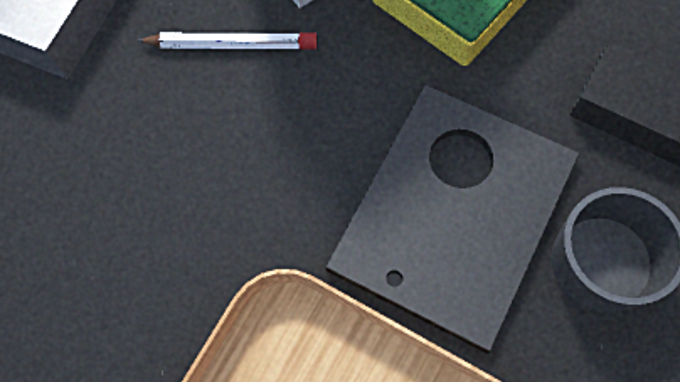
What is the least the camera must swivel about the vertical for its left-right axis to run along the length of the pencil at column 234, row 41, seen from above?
1 degree

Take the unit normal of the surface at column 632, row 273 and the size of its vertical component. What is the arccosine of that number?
0 degrees

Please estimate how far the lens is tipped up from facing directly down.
20 degrees

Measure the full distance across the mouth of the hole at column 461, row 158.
0.03 m

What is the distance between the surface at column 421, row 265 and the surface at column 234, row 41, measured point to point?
0.17 m

